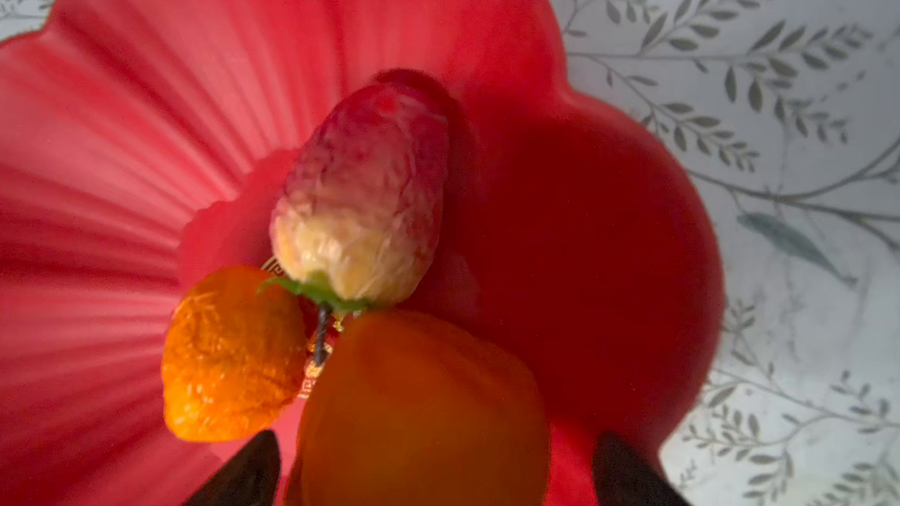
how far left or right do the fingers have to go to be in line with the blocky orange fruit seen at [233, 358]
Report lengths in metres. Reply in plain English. The side-to-side move that centers the gripper on the blocky orange fruit seen at [233, 358] is 0.057 m to the left.
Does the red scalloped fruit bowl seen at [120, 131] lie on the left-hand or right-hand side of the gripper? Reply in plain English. To center on the red scalloped fruit bowl seen at [120, 131], the arm must translate left.
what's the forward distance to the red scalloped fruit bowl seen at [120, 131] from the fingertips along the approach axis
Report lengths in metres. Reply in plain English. In the pointing direction, the distance still to close between the jaws and the red scalloped fruit bowl seen at [120, 131] is 0.080 m.
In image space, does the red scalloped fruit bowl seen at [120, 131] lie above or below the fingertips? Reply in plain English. In the frame, the red scalloped fruit bowl seen at [120, 131] is above the fingertips.
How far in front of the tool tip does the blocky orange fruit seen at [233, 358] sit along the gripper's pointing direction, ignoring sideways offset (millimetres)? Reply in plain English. The forward distance from the fingertips along the gripper's pointing direction to the blocky orange fruit seen at [233, 358] is 19 mm.
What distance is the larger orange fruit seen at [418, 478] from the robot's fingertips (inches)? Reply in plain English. The larger orange fruit seen at [418, 478] is located 0.6 in from the end effector's fingertips.
